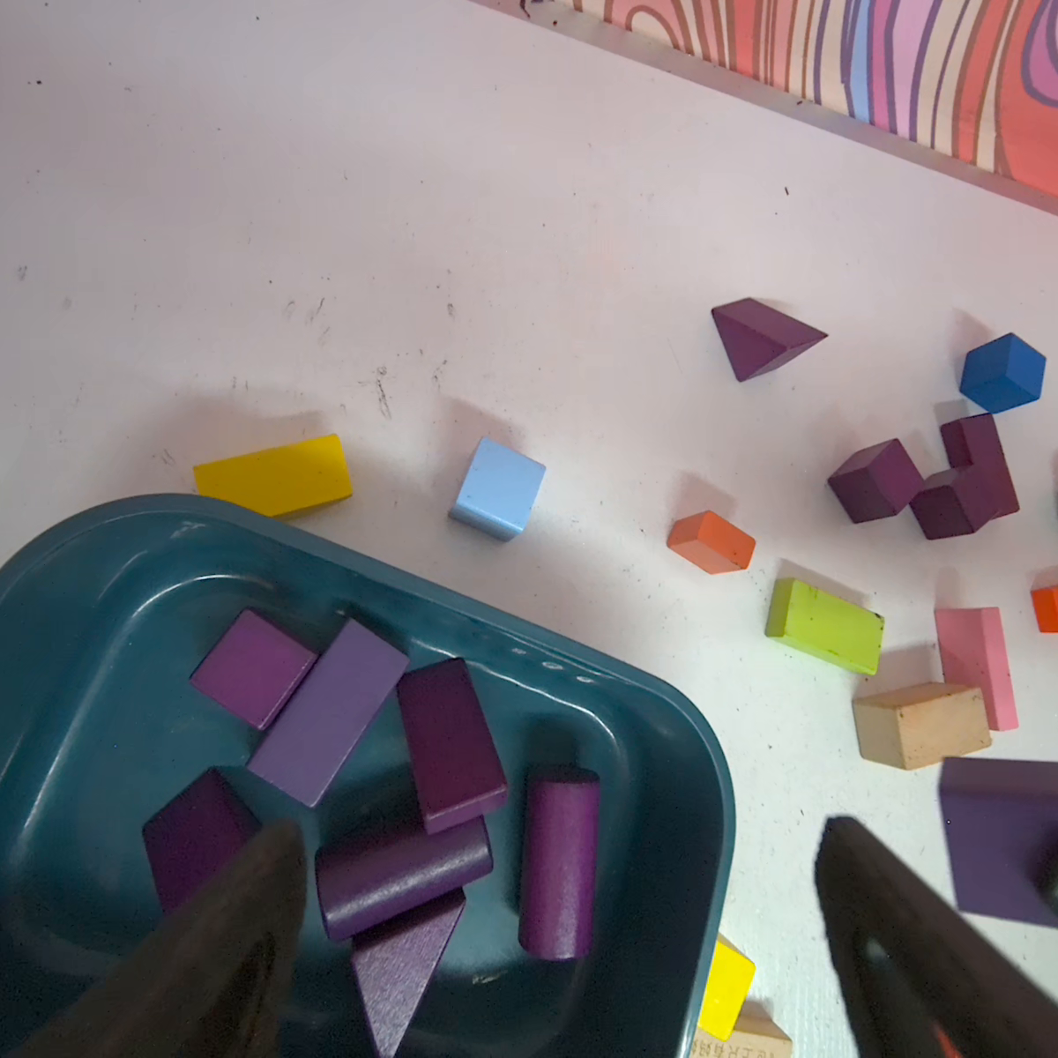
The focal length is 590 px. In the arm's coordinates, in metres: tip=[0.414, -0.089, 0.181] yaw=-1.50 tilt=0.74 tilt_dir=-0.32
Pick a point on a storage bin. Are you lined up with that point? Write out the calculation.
Storage bin: pixel (709, 786)
Spot straight below the gripper: (440, 739)
Error right in the picture ≈ 0.096 m
Error up in the picture ≈ -0.017 m
Picture right, in the arm's axes = (cos(yaw), sin(yaw)) = (cos(-1.50), sin(-1.50)) = (0.071, -0.997)
Picture up, in the arm's axes = (-sin(yaw), cos(yaw)) = (0.997, 0.071)
Move = error right * picture right + error up * picture up = 0.096 * (0.071, -0.997) + (-0.017) * (0.997, 0.071) = (-0.010, -0.097) m
Goal = tip + move = (0.414, -0.089) + (-0.010, -0.097) = (0.404, -0.186) m
Distance to move = sqrt((-0.010)^2 + (-0.097)^2) = 0.098 m
Lined up (within 0.02 m)? 0.098 >= 0.02, so no
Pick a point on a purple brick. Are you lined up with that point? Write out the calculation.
Purple brick: pixel (1009, 839)
Spot straight below the gripper: (440, 739)
Error right in the picture ≈ 0.122 m
Error up in the picture ≈ -0.013 m
Picture right, in the arm's axes = (cos(yaw), sin(yaw)) = (cos(-1.50), sin(-1.50)) = (0.071, -0.997)
Picture up, in the arm's axes = (-sin(yaw), cos(yaw)) = (0.997, 0.071)
Move = error right * picture right + error up * picture up = 0.122 * (0.071, -0.997) + (-0.013) * (0.997, 0.071) = (-0.004, -0.123) m
Goal = tip + move = (0.414, -0.089) + (-0.004, -0.123) = (0.410, -0.212) m
Distance to move = sqrt((-0.004)^2 + (-0.123)^2) = 0.123 m
Lined up (within 0.02 m)? 0.123 >= 0.02, so no
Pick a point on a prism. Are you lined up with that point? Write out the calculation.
Prism: pixel (762, 332)
Spot straight below the gripper: (440, 739)
Error right in the picture ≈ 0.156 m
Error up in the picture ≈ 0.178 m
Picture right, in the arm's axes = (cos(yaw), sin(yaw)) = (cos(-1.50), sin(-1.50)) = (0.071, -0.997)
Picture up, in the arm's axes = (-sin(yaw), cos(yaw)) = (0.997, 0.071)
Move = error right * picture right + error up * picture up = 0.156 * (0.071, -0.997) + 0.178 * (0.997, 0.071) = (0.189, -0.143) m
Goal = tip + move = (0.414, -0.089) + (0.189, -0.143) = (0.603, -0.232) m
Distance to move = sqrt(0.189^2 + (-0.143)^2) = 0.237 m
Lined up (within 0.02 m)? 0.237 >= 0.02, so no
